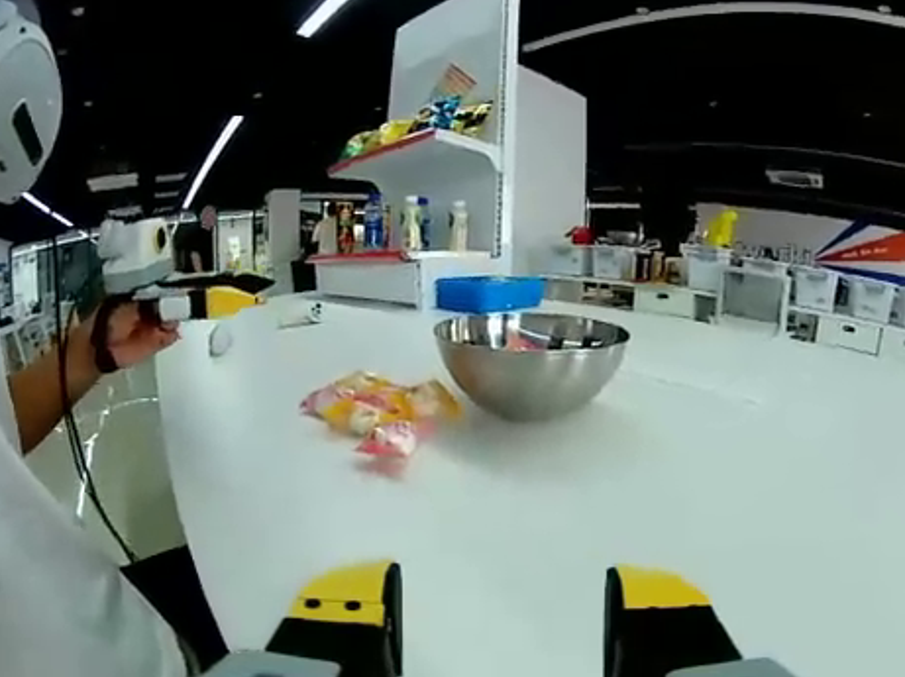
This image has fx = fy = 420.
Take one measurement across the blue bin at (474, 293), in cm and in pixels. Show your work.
Physical size ≈ 31.9 cm
Opposite edges: (436, 295), (542, 295)
Size in the image = 542 - 436 = 106 px
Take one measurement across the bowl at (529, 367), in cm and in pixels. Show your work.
Physical size ≈ 15.4 cm
Opposite edges: (448, 366), (617, 366)
Size in the image = 617 - 448 = 169 px
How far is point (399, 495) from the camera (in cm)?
28.3
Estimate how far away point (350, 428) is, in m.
0.37
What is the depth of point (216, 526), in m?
0.21
